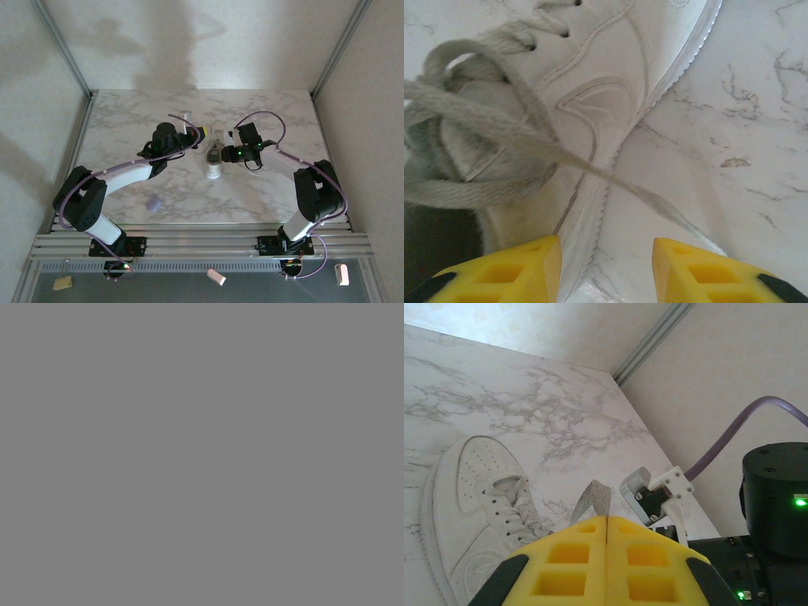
distance camera to point [727, 117] - 13.9 cm
depth of the sneaker near [606, 76] - 9.0 cm
measured depth of point [660, 100] - 15.3 cm
range point [549, 274] to the sneaker near [606, 76] - 7.1 cm
